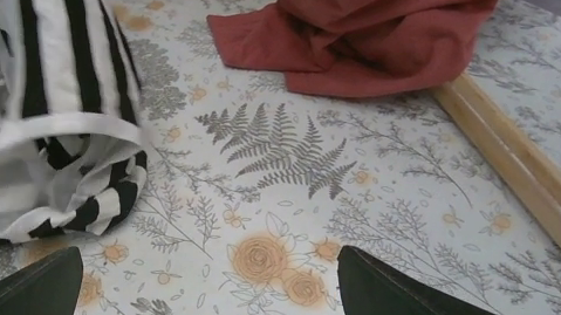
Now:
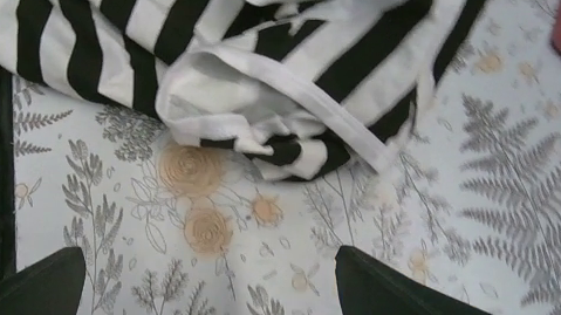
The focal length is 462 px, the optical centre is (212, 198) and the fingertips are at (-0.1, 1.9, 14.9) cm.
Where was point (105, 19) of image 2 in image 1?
out of view
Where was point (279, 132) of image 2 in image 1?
[82, 202]
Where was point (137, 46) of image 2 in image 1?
out of view
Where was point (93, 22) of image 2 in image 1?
out of view
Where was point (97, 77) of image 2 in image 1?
out of view
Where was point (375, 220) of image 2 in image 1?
[188, 212]
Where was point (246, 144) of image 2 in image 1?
[56, 219]
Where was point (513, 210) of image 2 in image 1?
[266, 153]
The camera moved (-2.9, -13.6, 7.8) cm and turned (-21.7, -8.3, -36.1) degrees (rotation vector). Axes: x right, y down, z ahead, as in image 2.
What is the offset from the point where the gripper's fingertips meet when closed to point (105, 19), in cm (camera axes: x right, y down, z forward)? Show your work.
In image 1: out of view, so can't triangulate
Estimated depth ≈ 27.5 cm
Right of the camera = (x - centre x) · depth / focal length = (105 - 212) · 27.5 / 462 = -6.4 cm
Down from the camera = (y - centre y) · depth / focal length = (19 - 198) · 27.5 / 462 = -10.7 cm
From the fingertips = (right, down, depth) - fingertips = (-6.4, -10.7, 27.5) - (-0.1, 1.9, 14.9) = (-6.3, -12.6, 12.6) cm
Would the fingertips close on that exact spot? no
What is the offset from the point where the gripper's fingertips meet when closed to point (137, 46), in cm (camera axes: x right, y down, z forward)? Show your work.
In image 1: out of view, so can't triangulate
Estimated depth ≈ 27.8 cm
Right of the camera = (x - centre x) · depth / focal length = (137 - 212) · 27.8 / 462 = -4.5 cm
Down from the camera = (y - centre y) · depth / focal length = (46 - 198) · 27.8 / 462 = -9.1 cm
From the fingertips = (right, down, depth) - fingertips = (-4.5, -9.1, 27.8) - (-0.1, 1.9, 14.9) = (-4.4, -11.0, 12.9) cm
Would the fingertips close on that exact spot? no
